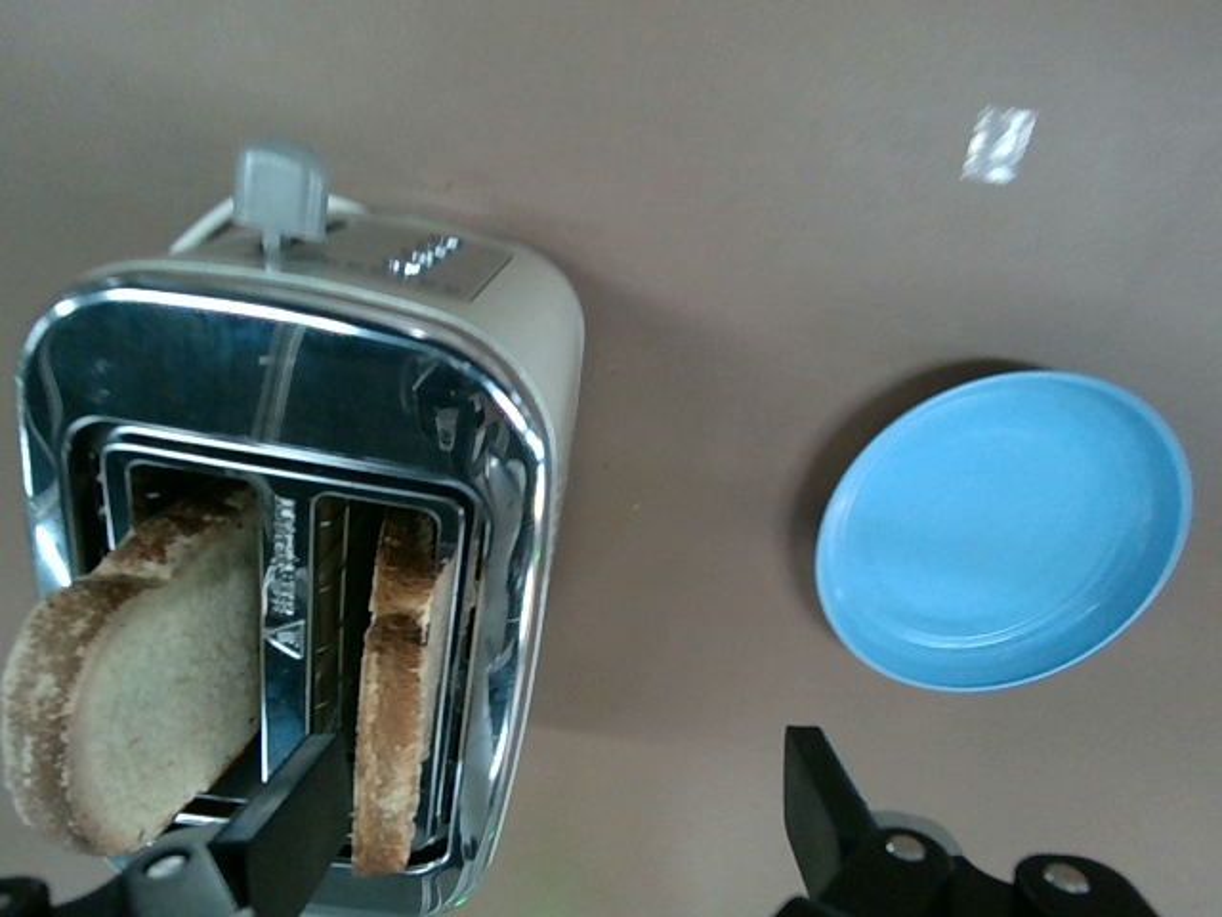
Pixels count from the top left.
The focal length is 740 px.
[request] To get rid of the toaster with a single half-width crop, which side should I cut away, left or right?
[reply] Left.
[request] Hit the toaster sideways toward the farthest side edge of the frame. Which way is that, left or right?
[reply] Right.
